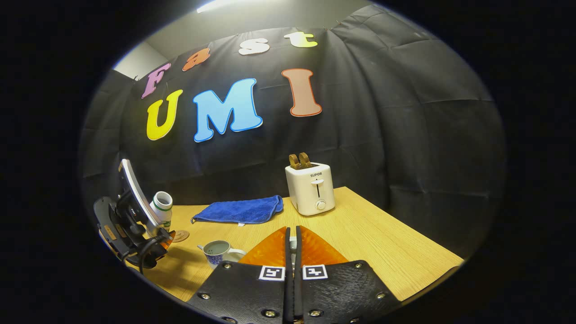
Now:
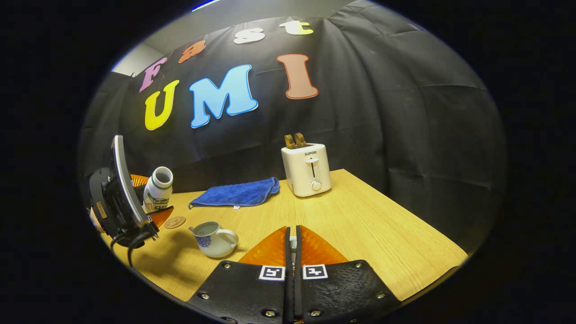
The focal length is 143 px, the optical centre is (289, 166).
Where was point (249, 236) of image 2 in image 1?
hidden
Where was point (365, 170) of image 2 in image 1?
[366, 187]
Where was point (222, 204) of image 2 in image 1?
[227, 221]
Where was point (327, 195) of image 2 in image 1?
[331, 213]
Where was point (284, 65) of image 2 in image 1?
[288, 80]
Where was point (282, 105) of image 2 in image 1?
[286, 122]
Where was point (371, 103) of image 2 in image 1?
[374, 121]
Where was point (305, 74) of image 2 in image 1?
[309, 90]
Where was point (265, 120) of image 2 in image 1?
[268, 138]
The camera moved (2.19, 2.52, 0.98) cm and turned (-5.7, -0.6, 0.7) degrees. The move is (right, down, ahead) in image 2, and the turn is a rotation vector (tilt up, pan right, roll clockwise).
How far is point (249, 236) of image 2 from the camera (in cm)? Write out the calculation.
In image 1: hidden, so can't triangulate
Estimated depth: about 26.3 cm
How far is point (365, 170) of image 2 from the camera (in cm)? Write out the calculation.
In image 1: (366, 187)
Lens distortion: too large to triangulate
Estimated depth: about 58.4 cm
